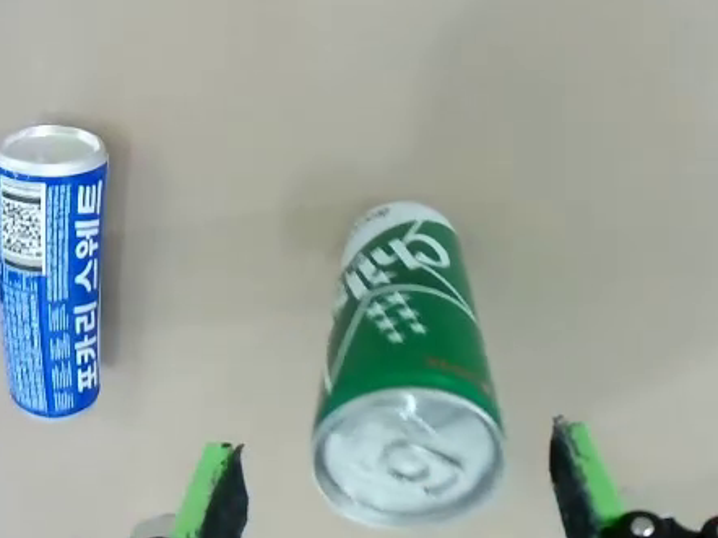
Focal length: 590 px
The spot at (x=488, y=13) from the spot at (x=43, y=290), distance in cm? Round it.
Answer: 22
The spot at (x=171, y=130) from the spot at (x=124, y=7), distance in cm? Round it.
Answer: 6
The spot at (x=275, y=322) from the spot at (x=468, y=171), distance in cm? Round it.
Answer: 12
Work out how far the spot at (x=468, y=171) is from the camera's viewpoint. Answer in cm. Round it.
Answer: 24
